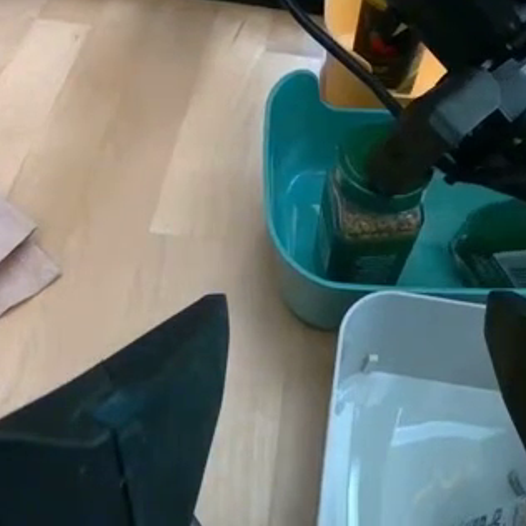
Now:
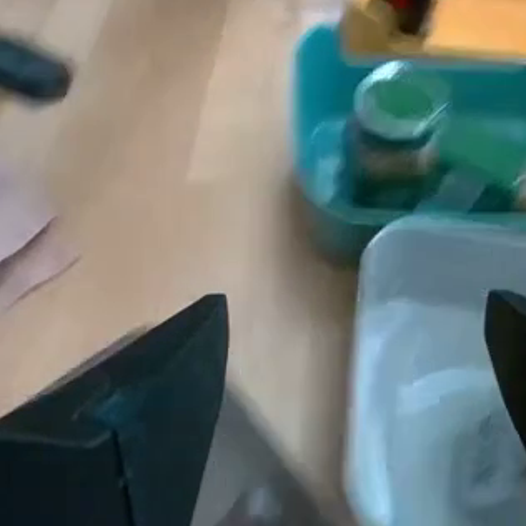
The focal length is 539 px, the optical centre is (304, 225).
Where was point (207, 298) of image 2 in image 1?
on the gripper
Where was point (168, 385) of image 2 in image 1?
on the gripper
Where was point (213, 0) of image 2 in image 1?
[192, 43]
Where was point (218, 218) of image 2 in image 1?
[184, 276]
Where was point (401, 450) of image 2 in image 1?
out of view
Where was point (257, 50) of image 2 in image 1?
[235, 95]
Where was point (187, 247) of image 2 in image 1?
[147, 308]
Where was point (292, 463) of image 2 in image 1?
out of view
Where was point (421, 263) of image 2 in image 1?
[405, 336]
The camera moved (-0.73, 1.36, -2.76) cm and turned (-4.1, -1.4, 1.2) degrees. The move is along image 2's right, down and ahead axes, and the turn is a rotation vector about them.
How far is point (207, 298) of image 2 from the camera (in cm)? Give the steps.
In image 1: it moves with the camera, so can't triangulate
Depth ≈ 10.3 cm
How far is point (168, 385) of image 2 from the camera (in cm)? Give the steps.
In image 1: it moves with the camera, so can't triangulate
Depth ≈ 7.3 cm
